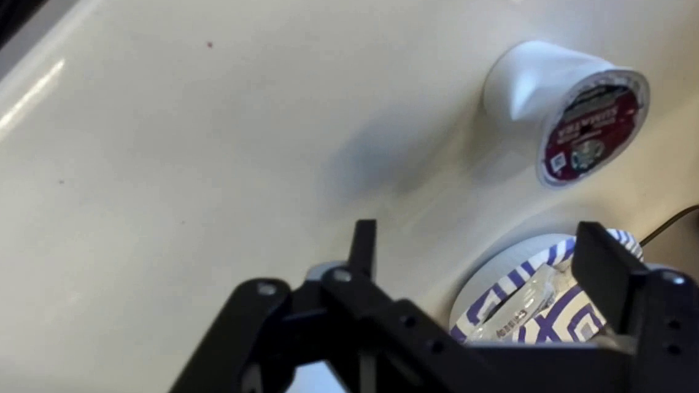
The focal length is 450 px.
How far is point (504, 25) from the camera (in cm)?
17.8
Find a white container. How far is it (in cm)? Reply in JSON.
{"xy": [567, 99], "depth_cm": 15.6}
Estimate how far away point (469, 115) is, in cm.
20.1
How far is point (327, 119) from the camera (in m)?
0.17
